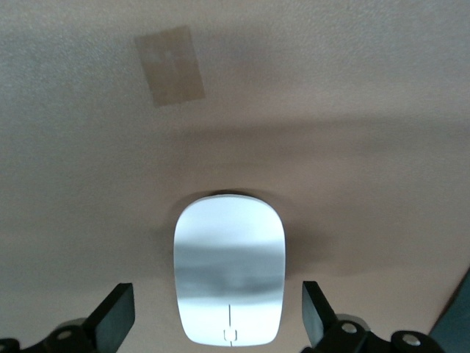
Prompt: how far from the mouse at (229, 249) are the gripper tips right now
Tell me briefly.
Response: Measured at the fingertips, my distance to the mouse at (229, 249) is 3.0cm.

